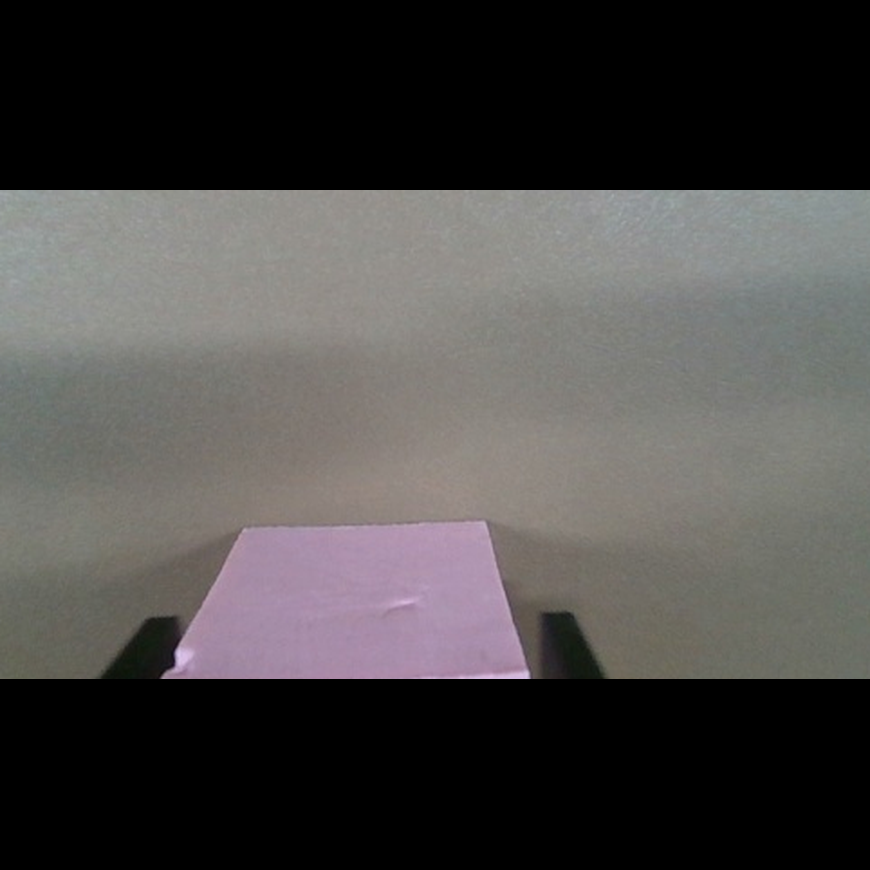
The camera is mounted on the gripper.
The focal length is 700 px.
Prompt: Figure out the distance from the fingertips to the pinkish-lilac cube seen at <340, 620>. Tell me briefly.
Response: 0.040 m, roughly.

